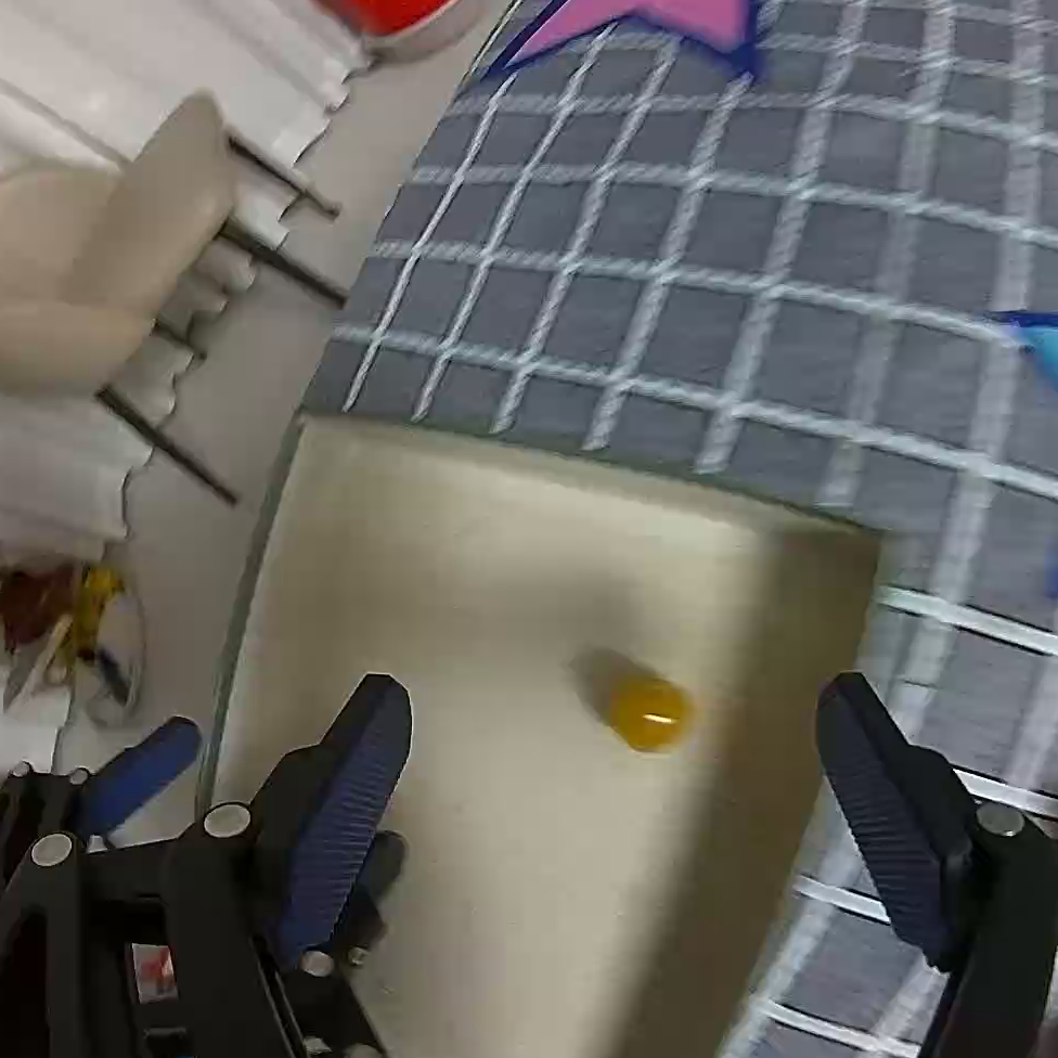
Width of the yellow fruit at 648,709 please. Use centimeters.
2.2 centimeters

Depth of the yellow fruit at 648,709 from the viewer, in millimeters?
173 millimeters

